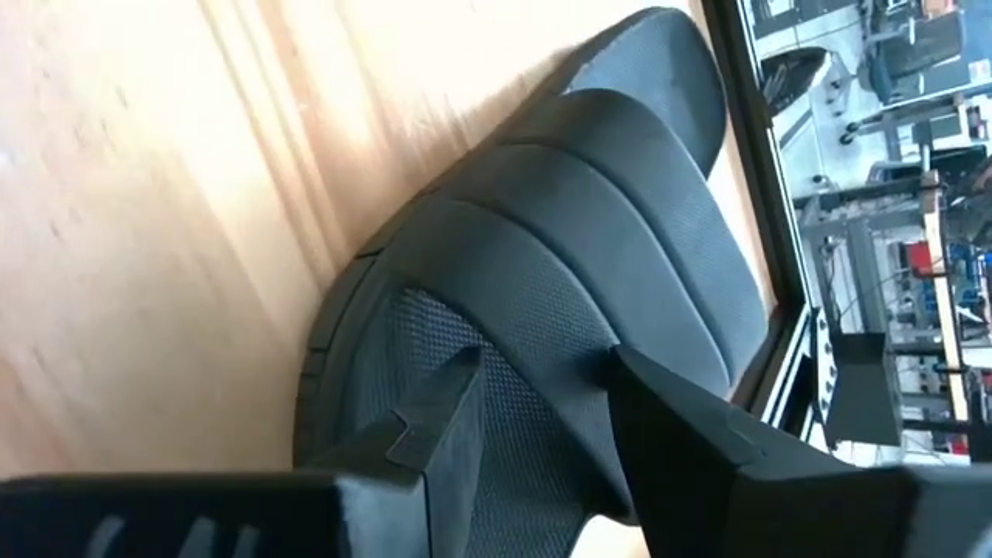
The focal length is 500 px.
the ribbed strap @ <622, 217> lateral offset from the jaws:
Right: 18 millimeters.
forward distance from the jaw tips along the approach axis to the ribbed strap @ <622, 217>:
24 millimeters.
wrist-cam vertical offset from the tool axis to the ribbed strap @ <622, 217>:
Up: 27 millimeters.
